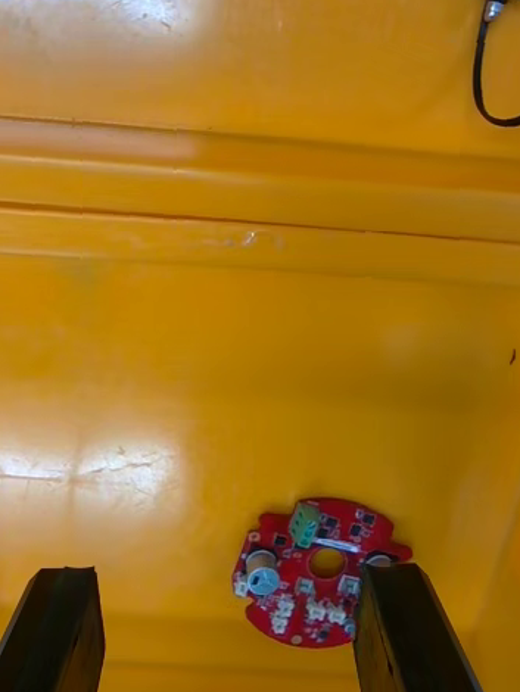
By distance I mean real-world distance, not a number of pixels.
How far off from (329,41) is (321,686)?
0.35 m

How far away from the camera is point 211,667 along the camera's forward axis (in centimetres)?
35.3

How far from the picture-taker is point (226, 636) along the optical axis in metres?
0.34

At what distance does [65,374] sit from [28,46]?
140 millimetres

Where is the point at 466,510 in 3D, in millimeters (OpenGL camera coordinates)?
(107, -85, -311)

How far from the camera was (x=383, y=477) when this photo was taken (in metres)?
0.30

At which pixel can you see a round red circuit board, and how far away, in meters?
(318, 572), 0.318 meters

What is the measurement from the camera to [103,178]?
17.1cm

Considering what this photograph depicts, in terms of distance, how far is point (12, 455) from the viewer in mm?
286

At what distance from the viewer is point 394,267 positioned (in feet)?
0.61

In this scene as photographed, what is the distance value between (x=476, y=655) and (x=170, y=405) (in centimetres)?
24.0

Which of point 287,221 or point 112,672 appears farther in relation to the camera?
point 112,672

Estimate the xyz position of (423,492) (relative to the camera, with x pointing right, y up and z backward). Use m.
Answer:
(0.083, -0.075, -0.305)

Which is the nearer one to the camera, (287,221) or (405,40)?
(287,221)

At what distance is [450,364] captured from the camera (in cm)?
27.4

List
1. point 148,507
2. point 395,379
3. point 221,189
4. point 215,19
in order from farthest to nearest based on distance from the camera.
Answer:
point 148,507
point 395,379
point 215,19
point 221,189

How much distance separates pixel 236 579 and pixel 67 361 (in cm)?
14.5

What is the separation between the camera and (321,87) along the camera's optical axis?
0.726ft
